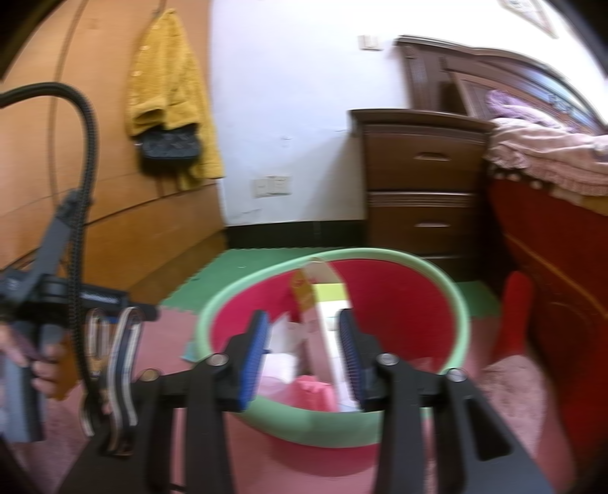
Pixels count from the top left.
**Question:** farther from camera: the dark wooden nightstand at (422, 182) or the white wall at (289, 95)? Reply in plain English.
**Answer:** The white wall.

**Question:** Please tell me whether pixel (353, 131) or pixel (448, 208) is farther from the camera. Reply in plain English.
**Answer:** That would be pixel (353, 131).

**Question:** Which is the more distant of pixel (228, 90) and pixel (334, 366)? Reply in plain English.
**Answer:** I think pixel (228, 90).

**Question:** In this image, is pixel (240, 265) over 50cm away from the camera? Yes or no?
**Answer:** Yes

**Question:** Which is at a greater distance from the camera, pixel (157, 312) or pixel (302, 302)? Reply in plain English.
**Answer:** Pixel (302, 302) is the farther one.

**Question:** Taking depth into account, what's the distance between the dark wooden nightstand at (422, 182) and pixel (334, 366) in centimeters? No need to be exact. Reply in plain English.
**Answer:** approx 55cm

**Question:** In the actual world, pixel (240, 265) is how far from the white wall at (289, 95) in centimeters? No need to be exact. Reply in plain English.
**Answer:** Close to 77cm.

